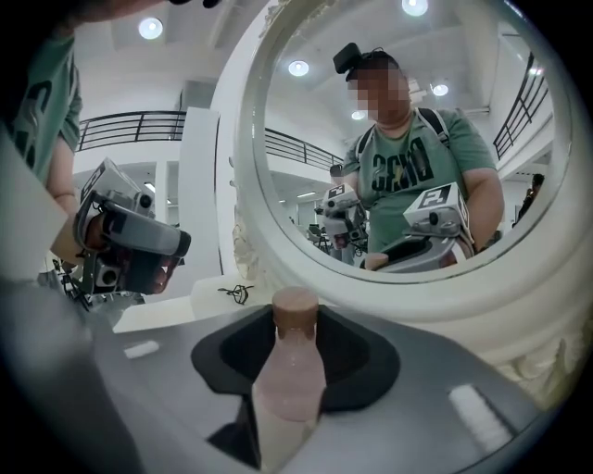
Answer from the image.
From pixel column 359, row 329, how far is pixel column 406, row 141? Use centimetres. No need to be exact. It comes to 53 centimetres.
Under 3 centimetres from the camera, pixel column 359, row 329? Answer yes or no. no
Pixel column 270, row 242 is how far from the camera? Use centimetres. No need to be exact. Pixel column 270, row 242 sits about 20 centimetres away.
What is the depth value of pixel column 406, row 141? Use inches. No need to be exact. 13 inches or so.
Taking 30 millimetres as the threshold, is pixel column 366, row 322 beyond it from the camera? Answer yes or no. yes
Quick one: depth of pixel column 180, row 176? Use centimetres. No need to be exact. Close to 72 centimetres.
